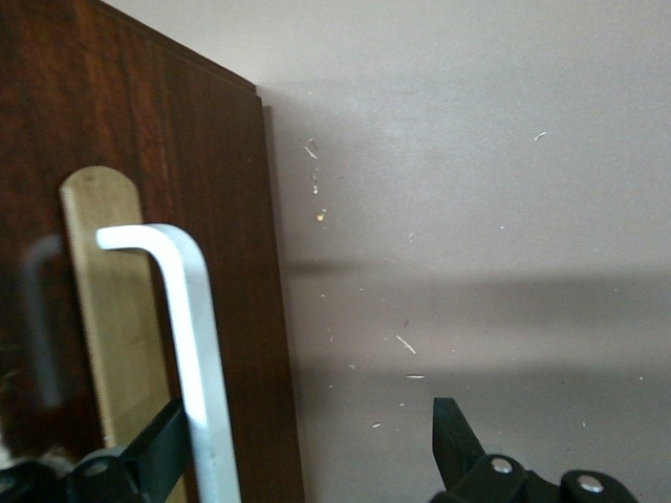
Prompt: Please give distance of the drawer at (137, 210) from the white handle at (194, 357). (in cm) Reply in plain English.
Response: Straight-line distance, the drawer at (137, 210) to the white handle at (194, 357): 6.5 centimetres.

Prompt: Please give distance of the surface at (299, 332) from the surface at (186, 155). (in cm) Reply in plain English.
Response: Straight-line distance, the surface at (299, 332) to the surface at (186, 155): 15.1 centimetres.

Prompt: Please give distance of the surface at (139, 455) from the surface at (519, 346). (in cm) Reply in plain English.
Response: Straight-line distance, the surface at (139, 455) to the surface at (519, 346): 21.5 centimetres.

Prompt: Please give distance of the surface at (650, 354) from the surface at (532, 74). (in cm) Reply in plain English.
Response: Straight-line distance, the surface at (650, 354) to the surface at (532, 74): 17.2 centimetres.

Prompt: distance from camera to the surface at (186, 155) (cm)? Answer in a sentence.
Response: In camera coordinates, the surface at (186, 155) has a depth of 19.0 centimetres.

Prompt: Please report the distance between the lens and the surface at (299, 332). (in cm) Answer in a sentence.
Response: Seen from the camera, the surface at (299, 332) lies at a depth of 29.2 centimetres.

